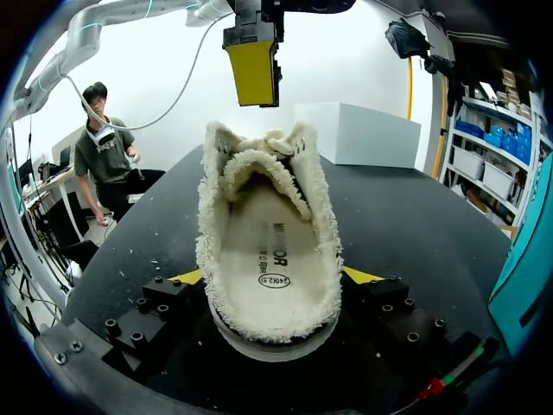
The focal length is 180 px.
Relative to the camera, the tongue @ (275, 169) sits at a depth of 0.124 m.
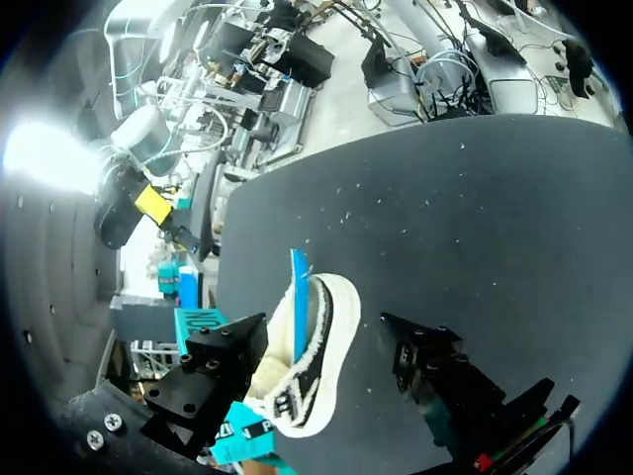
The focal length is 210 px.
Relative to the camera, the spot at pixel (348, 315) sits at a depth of 0.204 m.
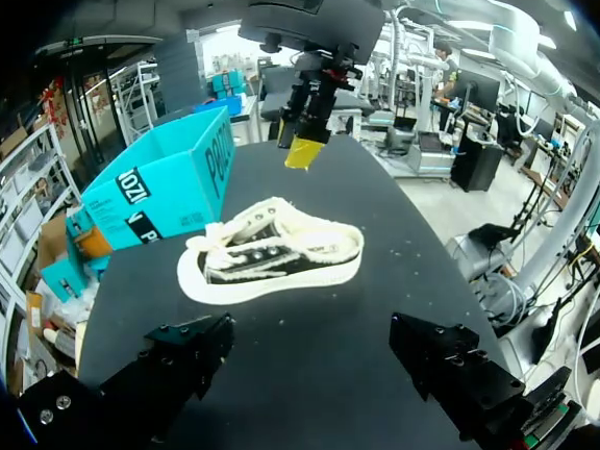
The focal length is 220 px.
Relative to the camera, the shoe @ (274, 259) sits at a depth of 0.235 m.
